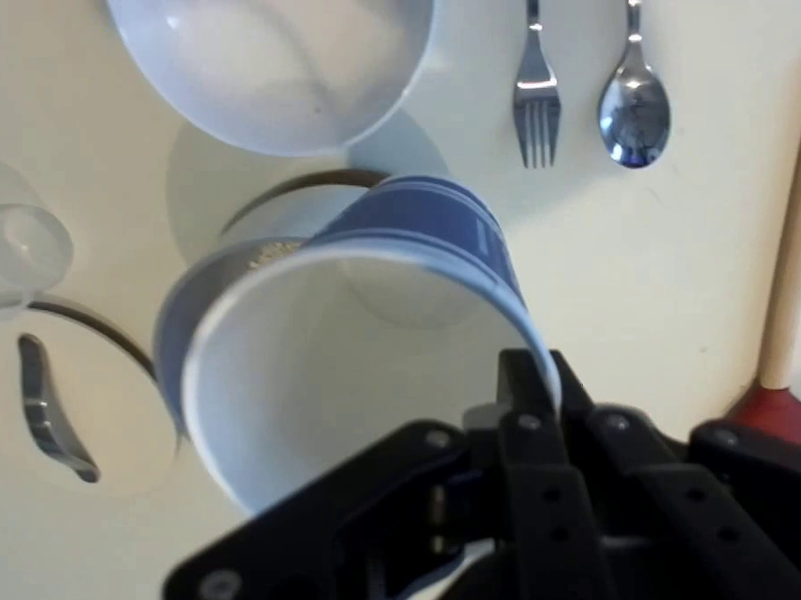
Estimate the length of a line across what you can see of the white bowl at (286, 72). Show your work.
True span ≈ 14.9 cm
Edge pixels: (147, 77), (414, 77)
Apparent span = 414 − 147 = 267 px
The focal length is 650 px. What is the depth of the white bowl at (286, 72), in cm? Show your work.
Distance from the camera = focal length × true span / apparent span = 650 × 14.9 / 267 = 36.3 cm
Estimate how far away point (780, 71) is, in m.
0.367
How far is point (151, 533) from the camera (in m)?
0.663
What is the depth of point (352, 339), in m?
0.240
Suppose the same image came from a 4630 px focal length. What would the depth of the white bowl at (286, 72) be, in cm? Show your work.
Distance from the camera = focal length × true span / apparent span = 4630 × 14.9 / 267 = 258.4 cm
